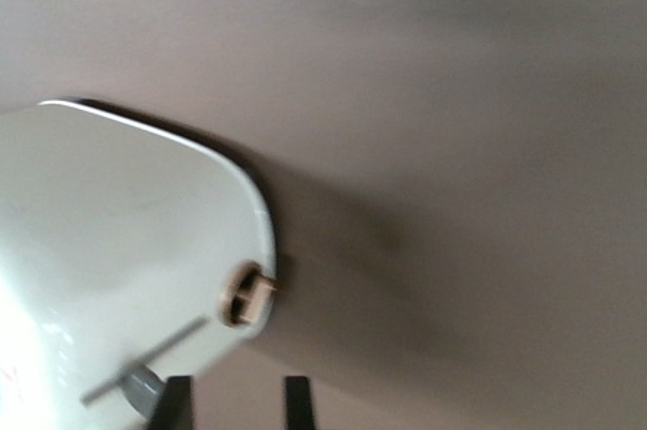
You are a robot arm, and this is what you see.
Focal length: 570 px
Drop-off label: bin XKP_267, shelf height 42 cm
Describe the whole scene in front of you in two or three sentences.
A rounded, shiny white appliance, probably a toaster, enters from the left, with a brown knob near its corner and a grey lever beside a dark slot. The rest of the view is a bare brownish-grey surface with a soft shadow falling across it. The dark tips of a gripper show at the bottom edge, and the image is slightly blurry.

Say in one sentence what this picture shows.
A glossy white object that looks like a toaster, with a brown knob and a grey lever, sits on a plain brownish-grey surface.

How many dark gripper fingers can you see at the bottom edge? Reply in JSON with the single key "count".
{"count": 2}

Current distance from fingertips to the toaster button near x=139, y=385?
The gap is 11.4 centimeters.

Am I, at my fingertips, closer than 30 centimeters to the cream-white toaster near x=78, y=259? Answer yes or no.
yes

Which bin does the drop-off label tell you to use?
The label says to use bin XKP_267.

